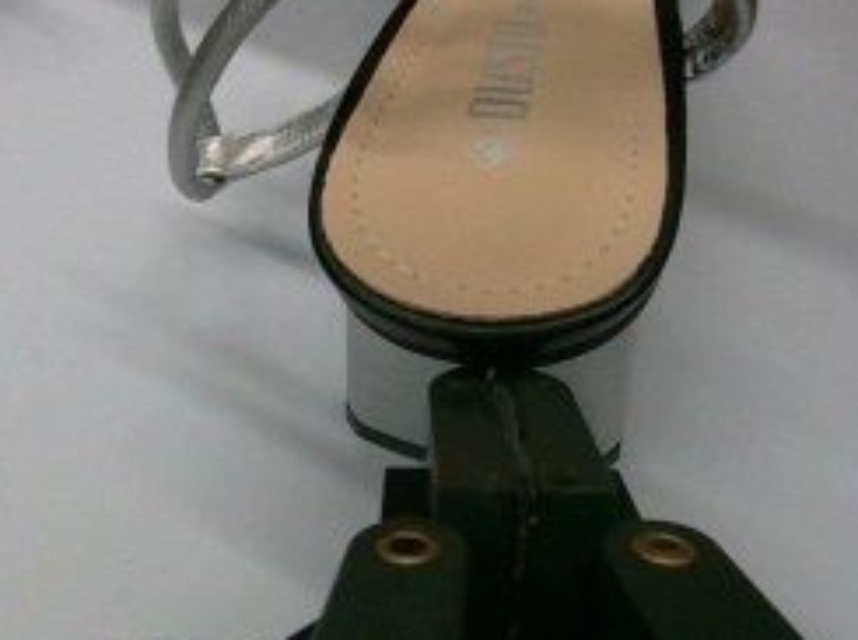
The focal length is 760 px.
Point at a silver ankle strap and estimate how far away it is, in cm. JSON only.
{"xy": [218, 159], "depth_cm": 17.1}
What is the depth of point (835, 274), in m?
0.17
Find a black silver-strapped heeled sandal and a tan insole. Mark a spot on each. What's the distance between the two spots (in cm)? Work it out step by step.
Black silver-strapped heeled sandal: at (502, 127), depth ≈ 11.0 cm
Tan insole: at (492, 208), depth ≈ 9.9 cm
Difference in the image plane ≈ 1.4 cm
Depth difference = 11.0 - 9.9 = 1.1 cm
Total distance = sqrt(difference in the image plane^2 + depth difference^2) = sqrt(1.4^2 + 1.1^2) = 1.8 cm
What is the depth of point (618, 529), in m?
0.07
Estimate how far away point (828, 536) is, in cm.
13.9
